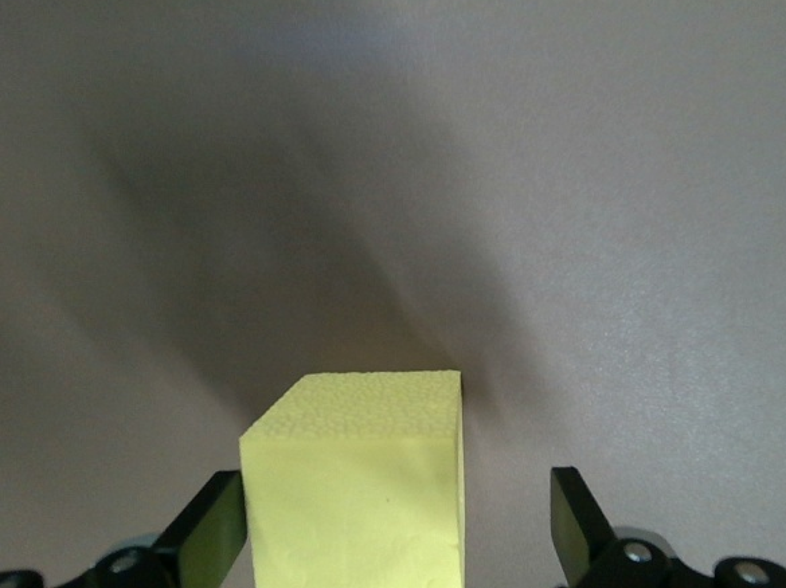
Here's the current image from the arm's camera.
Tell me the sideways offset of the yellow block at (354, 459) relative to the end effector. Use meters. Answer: Left: 0.009 m
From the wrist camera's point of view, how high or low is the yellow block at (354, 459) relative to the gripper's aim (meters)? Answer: Up: 0.020 m
